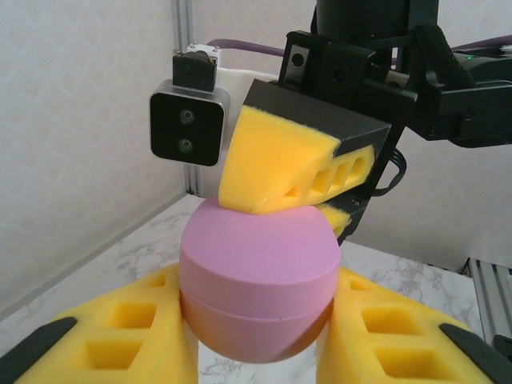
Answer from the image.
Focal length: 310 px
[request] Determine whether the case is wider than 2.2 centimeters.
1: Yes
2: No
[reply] 1: Yes
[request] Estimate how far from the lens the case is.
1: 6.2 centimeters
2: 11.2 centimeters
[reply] 1: 6.2 centimeters
